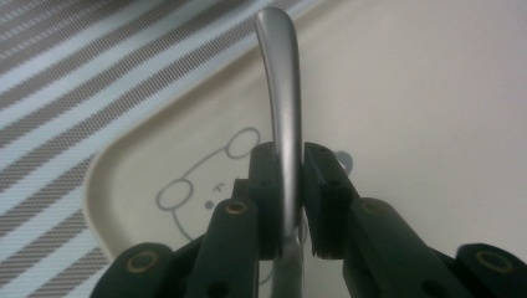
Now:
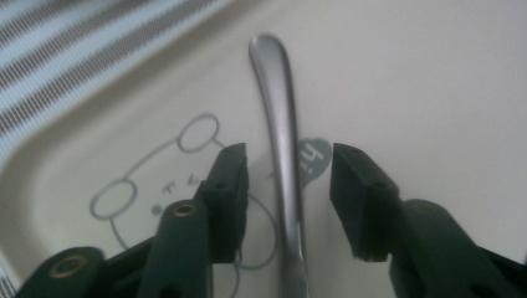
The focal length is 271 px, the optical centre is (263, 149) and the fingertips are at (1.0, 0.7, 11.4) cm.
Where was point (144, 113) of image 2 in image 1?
[199, 125]
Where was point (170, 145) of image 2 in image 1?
[220, 152]
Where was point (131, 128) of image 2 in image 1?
[188, 137]
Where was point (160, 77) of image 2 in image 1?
[213, 95]
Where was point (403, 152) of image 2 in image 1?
[409, 164]
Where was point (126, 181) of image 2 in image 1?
[184, 180]
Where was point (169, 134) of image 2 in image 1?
[219, 143]
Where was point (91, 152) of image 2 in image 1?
[156, 155]
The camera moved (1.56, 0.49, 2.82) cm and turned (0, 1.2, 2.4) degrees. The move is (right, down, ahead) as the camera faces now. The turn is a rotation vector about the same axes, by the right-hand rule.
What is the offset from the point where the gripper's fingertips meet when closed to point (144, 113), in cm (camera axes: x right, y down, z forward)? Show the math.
Match in image 1: (199, 125)
Lens distortion: small
Without the rotation = (199, 125) rotated by (0, -1.2, -2.4) degrees = (192, 128)
Shift in x = 192 - 144 = 48 px
Pixels from centre = 192 - 263 = -71 px
Depth = (focal length * move right - pixels from centre * move ahead) / shift = (271 * 1.56 - (-71) * 2.82) / 48 = (422.76 - (-200.22)) / 48 = 622.98 / 48 = 13.0 cm
Right of the camera = (x - centre x) * depth / focal length = (144 - 263) * 13.0 / 271 = -5.7 cm
Down from the camera = (y - centre y) * depth / focal length = (113 - 149) * 13.0 / 271 = -1.7 cm
Offset = (right, down, depth) - fingertips = (-5.7, -1.7, 13.0) - (1.0, 0.7, 11.4) = (-6.7, -2.4, 1.6) cm
If I closed now, would that point be between the fingertips? no
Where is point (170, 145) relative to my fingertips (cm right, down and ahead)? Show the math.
Match in image 1: (220, 152)
Lens distortion: small
Without the rotation = (220, 152) rotated by (0, -1.2, -2.4) degrees = (214, 154)
Shift in x = 214 - 170 = 44 px
Pixels from centre = 214 - 263 = -49 px
Depth = (focal length * move right - pixels from centre * move ahead) / shift = (271 * 1.56 - (-49) * 2.82) / 44 = (422.76 - (-138.18)) / 44 = 560.94 / 44 = 12.7 cm
Right of the camera = (x - centre x) * depth / focal length = (170 - 263) * 12.7 / 271 = -4.4 cm
Down from the camera = (y - centre y) * depth / focal length = (145 - 149) * 12.7 / 271 = -0.2 cm
Offset = (right, down, depth) - fingertips = (-4.4, -0.2, 12.7) - (1.0, 0.7, 11.4) = (-5.4, -0.9, 1.3) cm
If I closed now, would that point be between the fingertips? no
